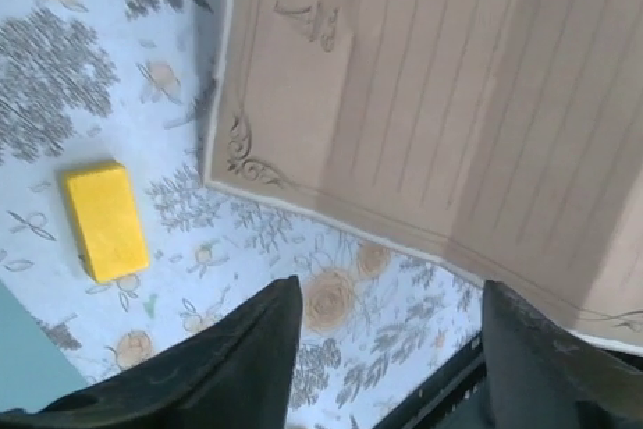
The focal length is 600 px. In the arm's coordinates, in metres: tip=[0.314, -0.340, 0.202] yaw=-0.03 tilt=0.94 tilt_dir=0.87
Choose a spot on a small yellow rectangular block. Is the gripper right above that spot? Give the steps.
Small yellow rectangular block: at (99, 192)
Going straight down, the gripper lands at: (143, 199)
Gap right in the image ≈ -0.022 m
Gap up in the image ≈ 0.006 m
Image right, in the arm's axes = (cos(yaw), sin(yaw)) = (cos(-0.03), sin(-0.03)) = (1.000, -0.030)
Image up, in the arm's axes = (-sin(yaw), cos(yaw)) = (0.030, 1.000)
Move = gap right · image right + gap up · image up = -0.022 · (1.000, -0.030) + 0.006 · (0.030, 1.000) = (-0.022, 0.007) m
New position = tip + move = (0.314, -0.340) + (-0.022, 0.007) = (0.292, -0.333) m
Distance to move = √((-0.022)² + 0.007²) = 0.023 m
Lined up (within 0.02 m)? 0.023 ≥ 0.02, so no
